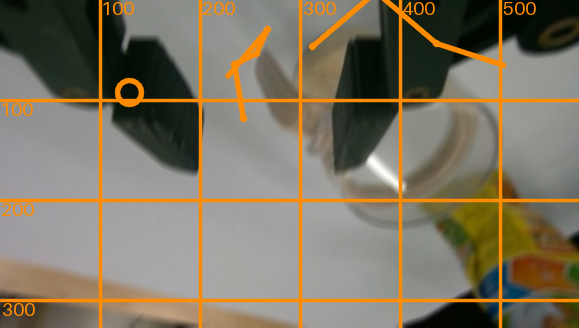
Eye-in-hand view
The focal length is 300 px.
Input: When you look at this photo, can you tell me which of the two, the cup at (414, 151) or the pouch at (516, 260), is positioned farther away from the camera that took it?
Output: pouch
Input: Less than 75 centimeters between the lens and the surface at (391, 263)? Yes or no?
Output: Yes
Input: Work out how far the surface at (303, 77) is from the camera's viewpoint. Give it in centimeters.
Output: 20.7
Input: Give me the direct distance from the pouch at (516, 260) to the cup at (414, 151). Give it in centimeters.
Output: 15.4
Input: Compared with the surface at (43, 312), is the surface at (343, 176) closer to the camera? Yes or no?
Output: Yes
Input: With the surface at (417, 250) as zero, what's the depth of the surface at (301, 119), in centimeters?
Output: -26.1
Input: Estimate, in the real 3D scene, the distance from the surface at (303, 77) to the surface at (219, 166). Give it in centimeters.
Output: 10.1
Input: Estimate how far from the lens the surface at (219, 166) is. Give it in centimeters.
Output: 24.7
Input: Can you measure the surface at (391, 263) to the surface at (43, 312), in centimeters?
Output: 167.8
